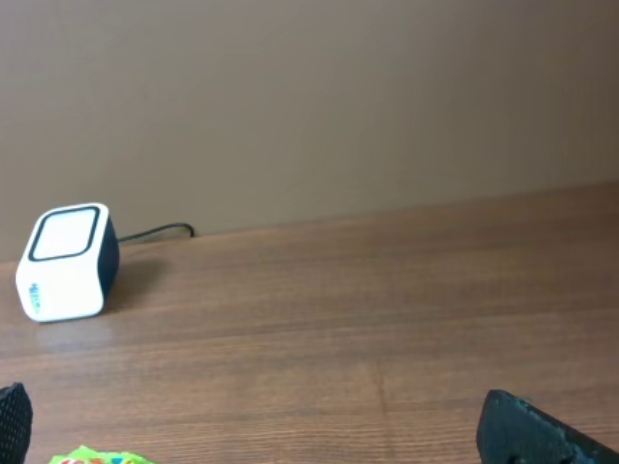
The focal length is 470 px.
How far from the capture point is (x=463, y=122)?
604 mm

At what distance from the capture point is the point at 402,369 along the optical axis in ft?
1.20

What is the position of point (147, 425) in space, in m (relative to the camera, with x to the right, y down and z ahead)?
(-0.120, 0.144, 0.330)

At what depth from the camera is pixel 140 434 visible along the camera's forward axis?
32.4 centimetres

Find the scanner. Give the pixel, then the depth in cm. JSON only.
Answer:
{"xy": [68, 263], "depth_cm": 45.6}

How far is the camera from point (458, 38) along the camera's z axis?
1.836 ft

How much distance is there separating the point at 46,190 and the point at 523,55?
0.62 metres

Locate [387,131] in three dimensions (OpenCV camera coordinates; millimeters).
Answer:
(94, -125, 600)

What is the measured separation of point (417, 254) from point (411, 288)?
69 mm

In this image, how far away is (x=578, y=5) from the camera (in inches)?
21.96

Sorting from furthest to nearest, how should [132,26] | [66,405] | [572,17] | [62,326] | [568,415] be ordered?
[572,17]
[132,26]
[62,326]
[66,405]
[568,415]

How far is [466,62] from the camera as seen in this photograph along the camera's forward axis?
1.880 ft

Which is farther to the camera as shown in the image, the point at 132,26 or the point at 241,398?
the point at 132,26

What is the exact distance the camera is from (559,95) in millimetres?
601

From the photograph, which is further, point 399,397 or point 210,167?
point 210,167

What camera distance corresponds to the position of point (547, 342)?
1.254 ft

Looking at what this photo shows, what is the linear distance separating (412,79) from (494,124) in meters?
0.12

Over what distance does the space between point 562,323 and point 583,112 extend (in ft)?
1.09
